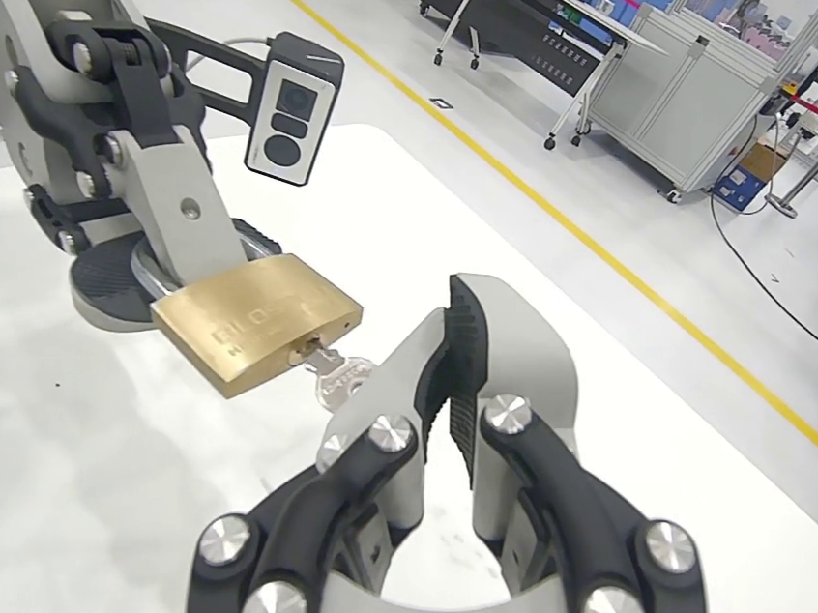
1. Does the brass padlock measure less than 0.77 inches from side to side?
no
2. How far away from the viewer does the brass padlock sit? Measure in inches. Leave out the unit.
4.8
